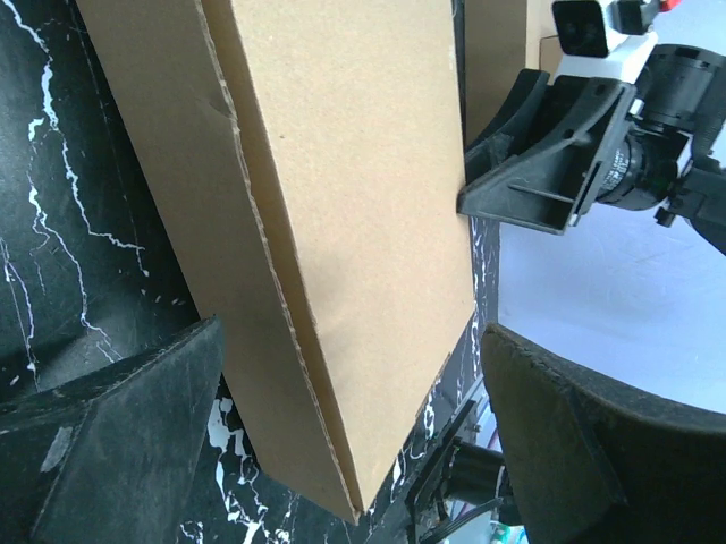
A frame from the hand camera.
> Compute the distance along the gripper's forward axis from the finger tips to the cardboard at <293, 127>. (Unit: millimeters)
39 millimeters
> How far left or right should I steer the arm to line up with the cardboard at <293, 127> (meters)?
left 0.017 meters
